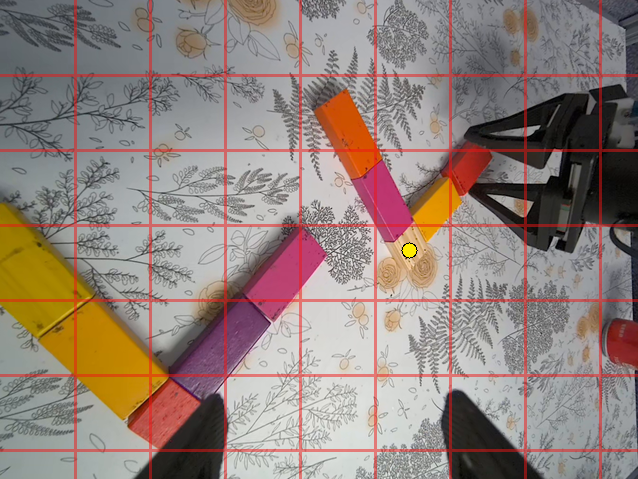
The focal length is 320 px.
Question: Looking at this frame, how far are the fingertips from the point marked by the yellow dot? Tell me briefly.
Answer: The point marked by the yellow dot sits 203 mm from the gripper's fingertips.

